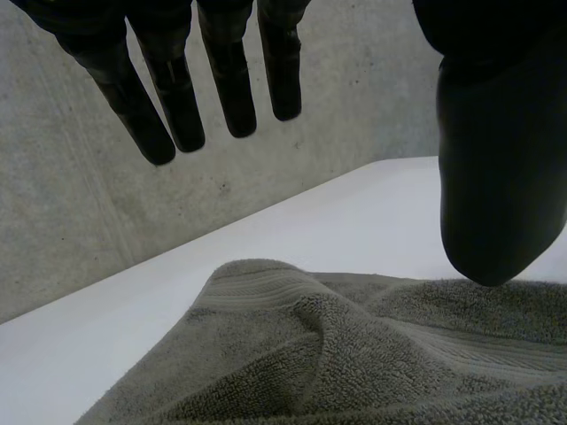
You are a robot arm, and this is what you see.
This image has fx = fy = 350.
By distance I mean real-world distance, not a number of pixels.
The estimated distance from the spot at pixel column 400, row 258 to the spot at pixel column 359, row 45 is 70.0 cm.
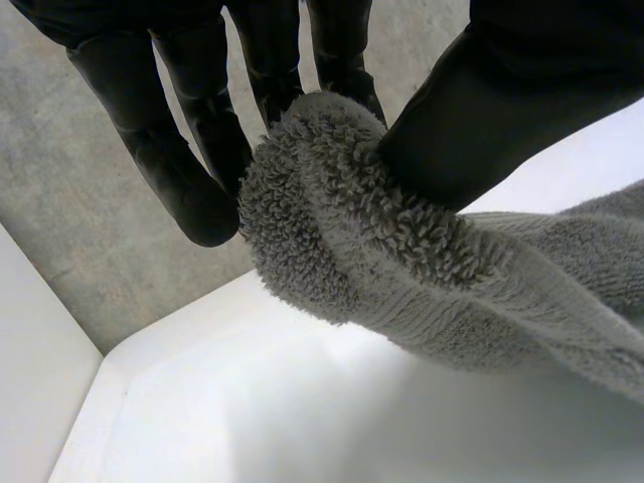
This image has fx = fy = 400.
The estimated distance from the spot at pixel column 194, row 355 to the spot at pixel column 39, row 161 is 35.6 cm.
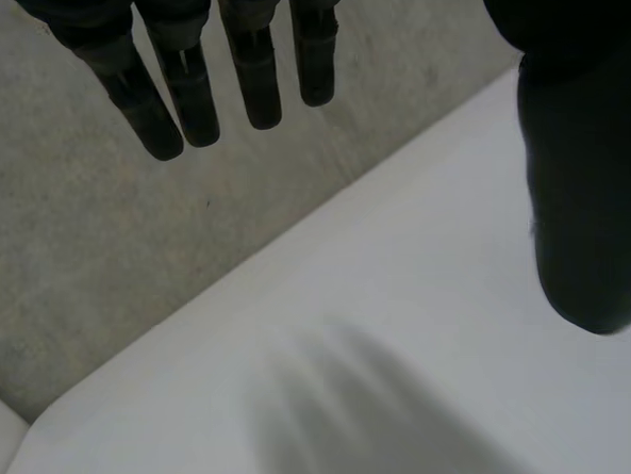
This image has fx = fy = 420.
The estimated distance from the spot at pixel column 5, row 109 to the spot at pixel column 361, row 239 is 44.9 cm.
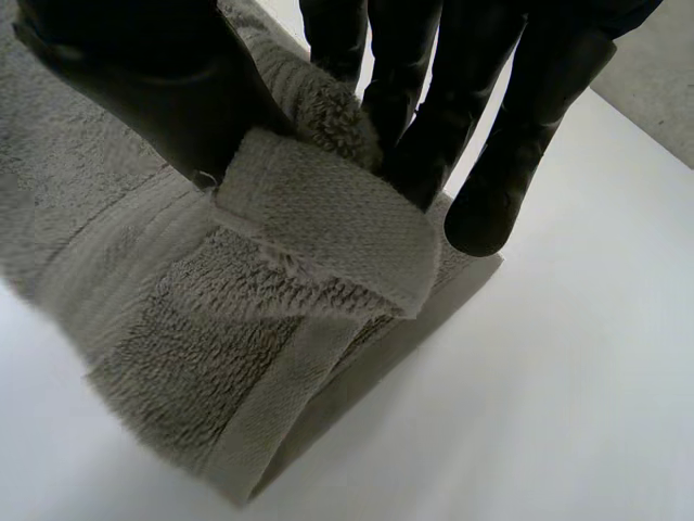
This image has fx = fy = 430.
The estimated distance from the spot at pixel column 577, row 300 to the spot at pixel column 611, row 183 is 18.5 cm.
